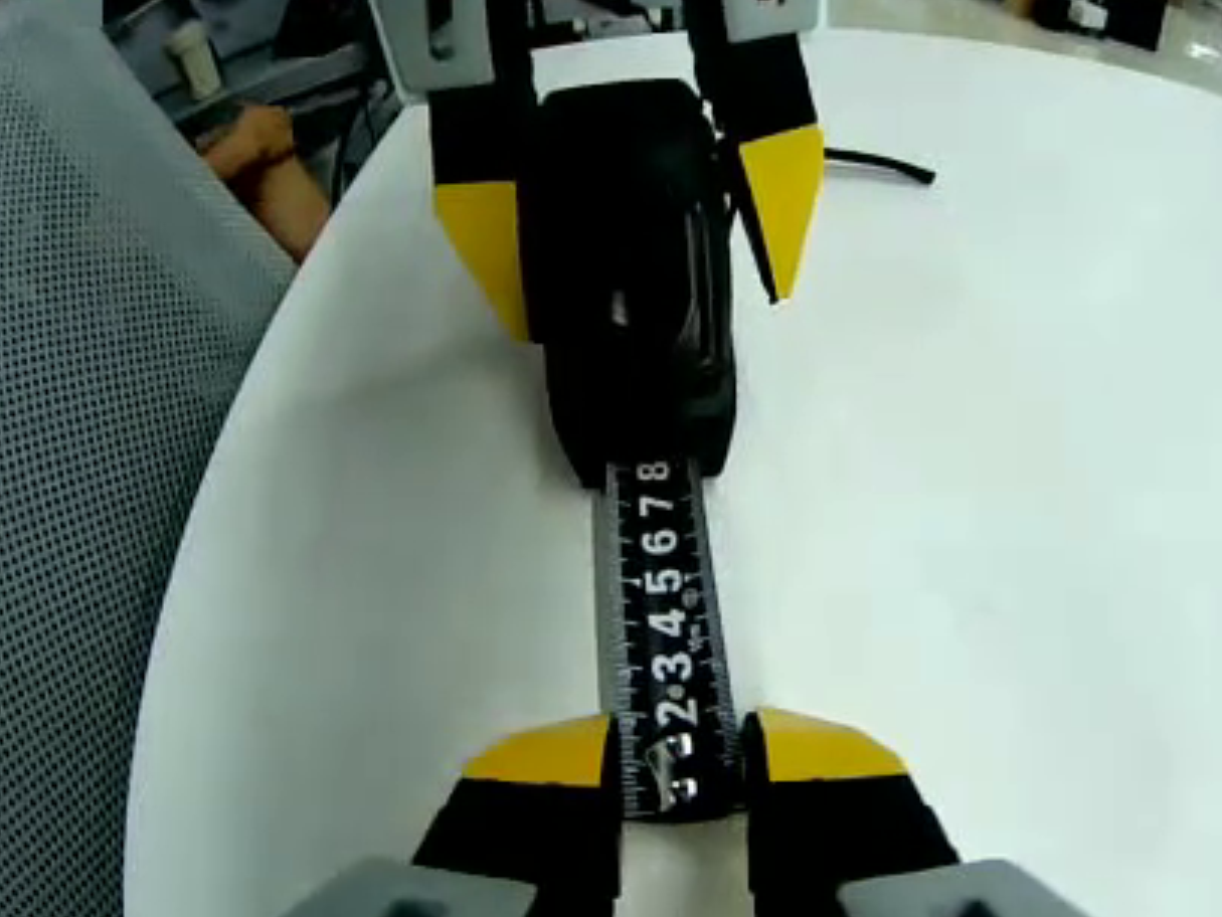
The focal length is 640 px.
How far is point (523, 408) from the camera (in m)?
0.19
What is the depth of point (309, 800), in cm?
11.1
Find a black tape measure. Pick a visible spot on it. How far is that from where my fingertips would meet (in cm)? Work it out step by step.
Where the fingertips would meet: pixel (707, 705), depth ≈ 12.5 cm
Black tape measure: pixel (668, 698), depth ≈ 12.0 cm
Ahead = object depth - fingertip depth = 12.0 - 12.5 = -0.5 cm
Right of the fingertips ≈ -0.8 cm
Down from the fingertips ≈ -0.4 cm
Distance = √(ahead² + right² + down²) = √((-0.5)² + (-0.8)² + (-0.4)²) = 1.0 cm
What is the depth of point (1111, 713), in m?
0.12
